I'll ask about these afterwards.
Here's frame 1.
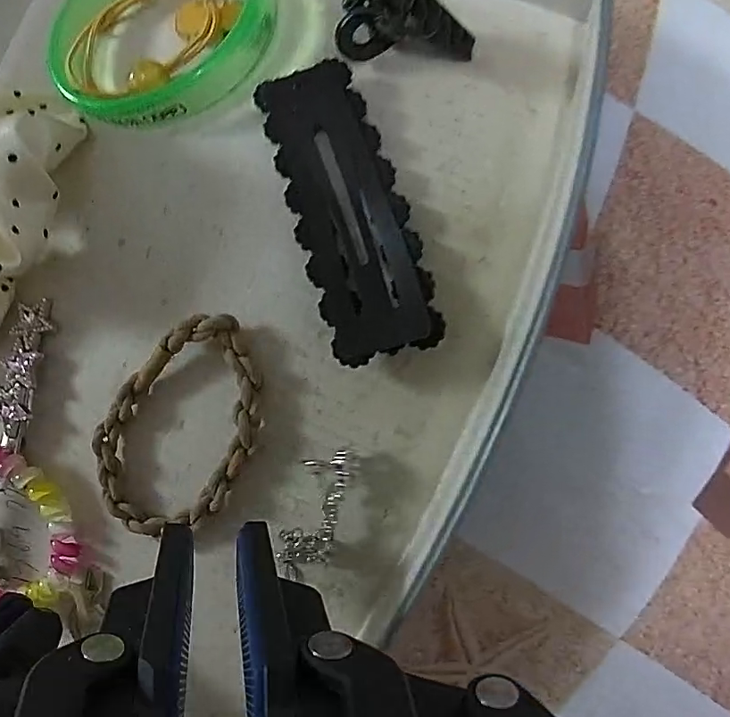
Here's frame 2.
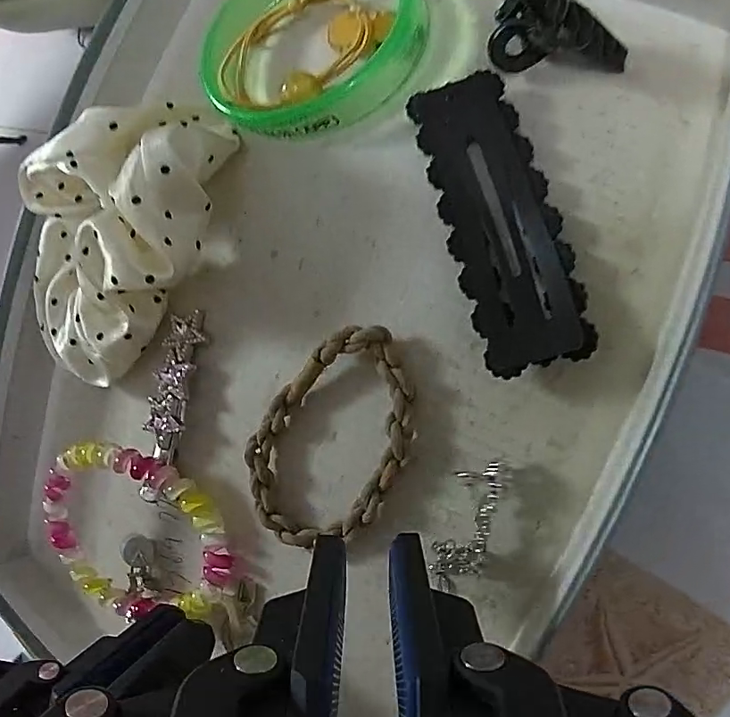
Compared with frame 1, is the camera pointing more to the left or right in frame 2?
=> left
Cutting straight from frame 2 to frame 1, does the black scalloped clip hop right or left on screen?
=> left
